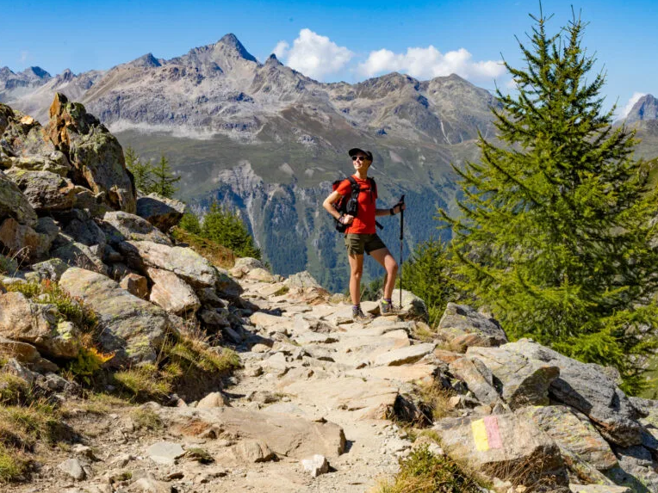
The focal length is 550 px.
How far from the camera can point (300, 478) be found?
6.70 meters

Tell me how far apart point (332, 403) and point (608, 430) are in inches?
221

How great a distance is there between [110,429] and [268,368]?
4337mm

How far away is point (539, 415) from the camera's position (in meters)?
9.92

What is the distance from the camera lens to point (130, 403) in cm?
832

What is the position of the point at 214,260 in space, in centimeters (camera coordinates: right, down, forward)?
(-609, 73, 2967)

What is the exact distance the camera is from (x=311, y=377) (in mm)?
10882

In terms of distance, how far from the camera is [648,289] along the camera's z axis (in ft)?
60.4

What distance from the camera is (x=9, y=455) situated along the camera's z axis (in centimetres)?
604

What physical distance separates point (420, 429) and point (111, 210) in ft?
47.8

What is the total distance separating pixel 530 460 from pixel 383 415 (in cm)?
228

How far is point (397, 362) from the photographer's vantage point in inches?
441

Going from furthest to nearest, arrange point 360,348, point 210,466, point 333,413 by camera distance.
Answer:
point 360,348 → point 333,413 → point 210,466

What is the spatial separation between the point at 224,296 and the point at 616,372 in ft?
37.3

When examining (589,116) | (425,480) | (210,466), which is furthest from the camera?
(589,116)

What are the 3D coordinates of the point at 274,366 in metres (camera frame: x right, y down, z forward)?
(-1.13, 2.49, 11.52)

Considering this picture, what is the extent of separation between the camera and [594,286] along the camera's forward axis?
57.8 ft

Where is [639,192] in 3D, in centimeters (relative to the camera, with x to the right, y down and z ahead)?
(1063, -185, 1820)

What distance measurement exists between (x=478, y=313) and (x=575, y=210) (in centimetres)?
467

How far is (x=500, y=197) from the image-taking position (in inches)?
740

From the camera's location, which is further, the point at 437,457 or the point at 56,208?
the point at 56,208

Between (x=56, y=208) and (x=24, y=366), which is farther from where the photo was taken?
(x=56, y=208)
